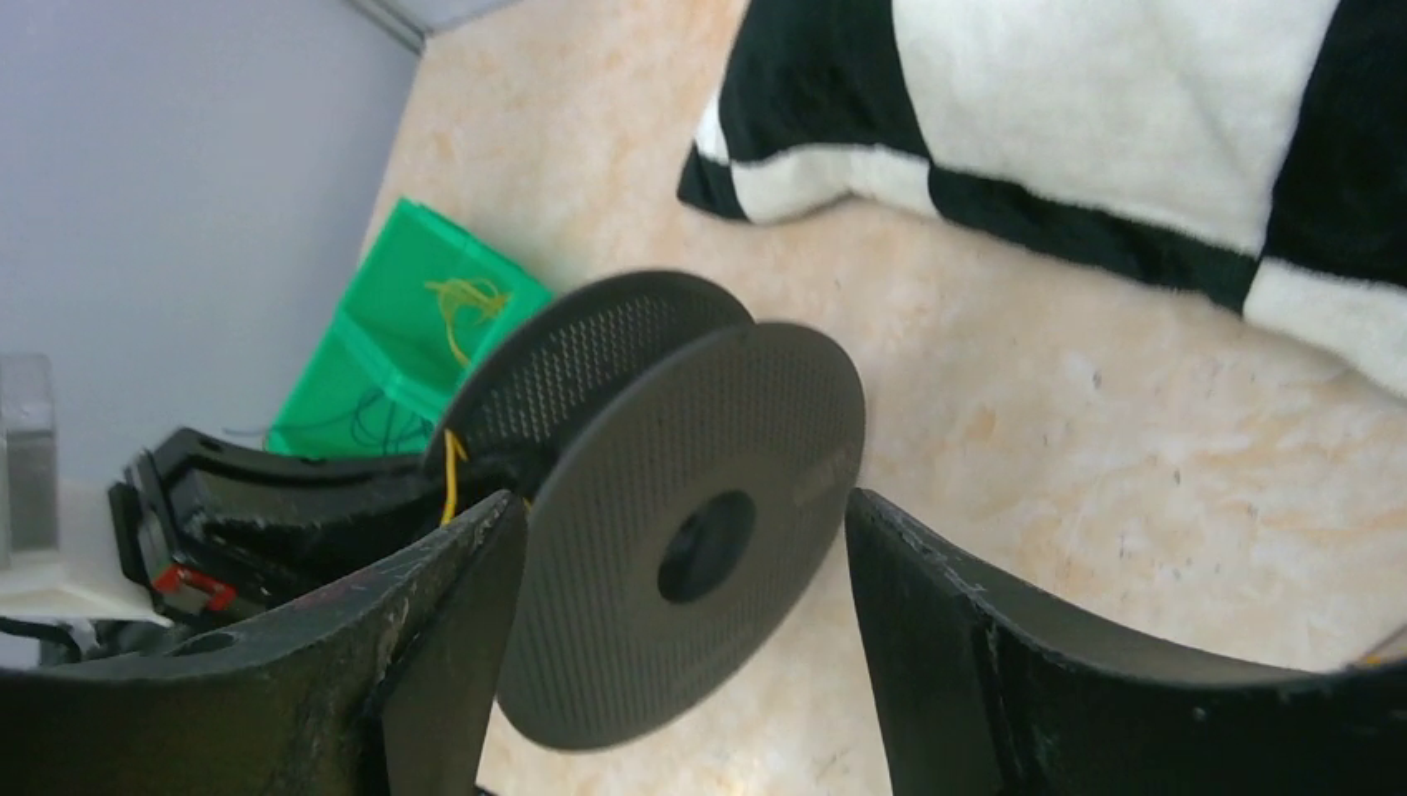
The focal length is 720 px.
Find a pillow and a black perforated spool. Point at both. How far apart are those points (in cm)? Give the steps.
Pillow: at (1160, 136), depth ≈ 24.6 cm
Black perforated spool: at (735, 423), depth ≈ 26.1 cm
Difference across the image ≈ 17.8 cm
Depth difference = 26.1 - 24.6 = 1.5 cm
Straight-line distance = √(difference across the image² + depth difference²) = √(17.8² + 1.5²) = 17.9 cm
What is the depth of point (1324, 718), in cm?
4.0
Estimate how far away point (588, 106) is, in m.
0.628
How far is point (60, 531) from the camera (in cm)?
17.6
